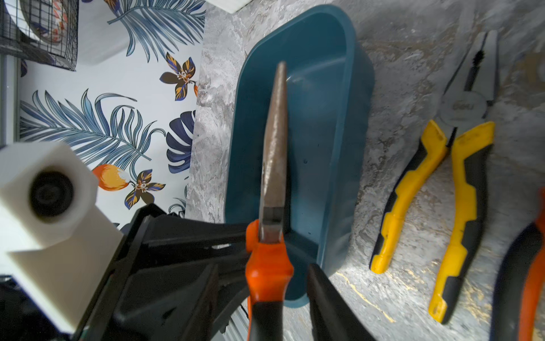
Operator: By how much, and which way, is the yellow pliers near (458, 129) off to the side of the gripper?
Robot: 125 mm right
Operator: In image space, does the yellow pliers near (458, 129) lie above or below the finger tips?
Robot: above
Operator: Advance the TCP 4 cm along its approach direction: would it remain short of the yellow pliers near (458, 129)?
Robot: yes
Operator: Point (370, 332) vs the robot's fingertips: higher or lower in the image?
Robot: lower
